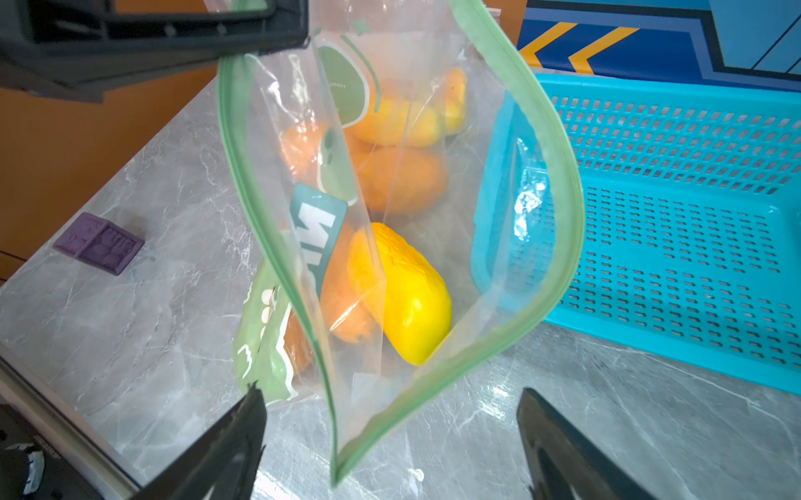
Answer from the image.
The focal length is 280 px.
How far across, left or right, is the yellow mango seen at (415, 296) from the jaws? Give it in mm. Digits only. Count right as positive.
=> 18
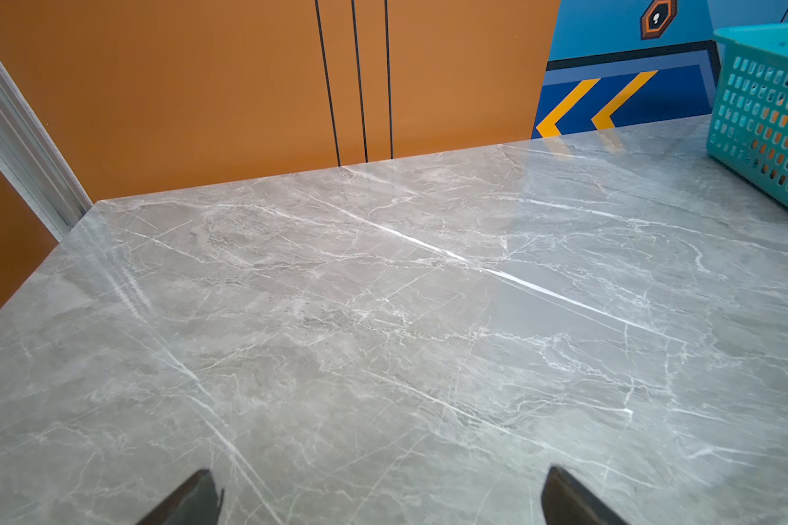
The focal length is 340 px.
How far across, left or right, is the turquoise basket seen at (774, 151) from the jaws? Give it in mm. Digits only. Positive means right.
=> 344
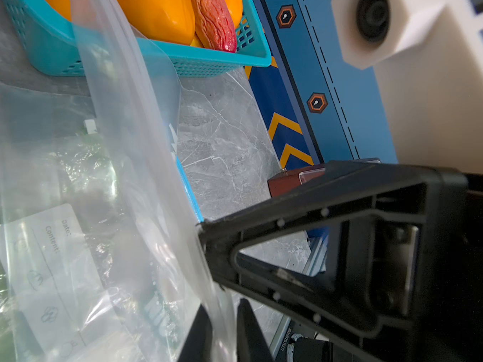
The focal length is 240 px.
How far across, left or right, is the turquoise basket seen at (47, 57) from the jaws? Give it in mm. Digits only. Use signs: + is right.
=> -146
